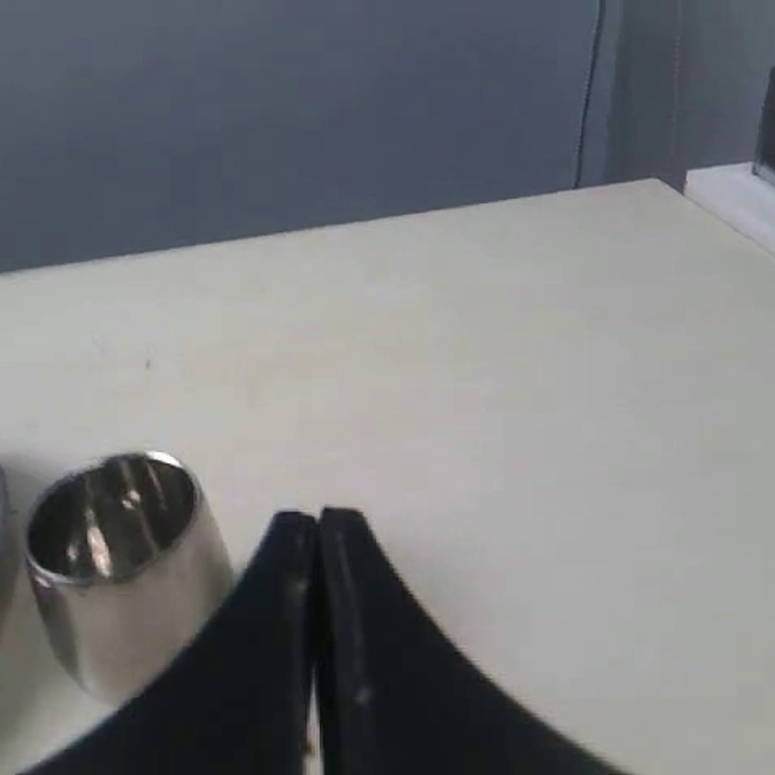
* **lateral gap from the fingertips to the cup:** left 6.7 cm
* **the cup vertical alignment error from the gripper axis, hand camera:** down 9.4 cm
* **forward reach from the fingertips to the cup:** 12.7 cm
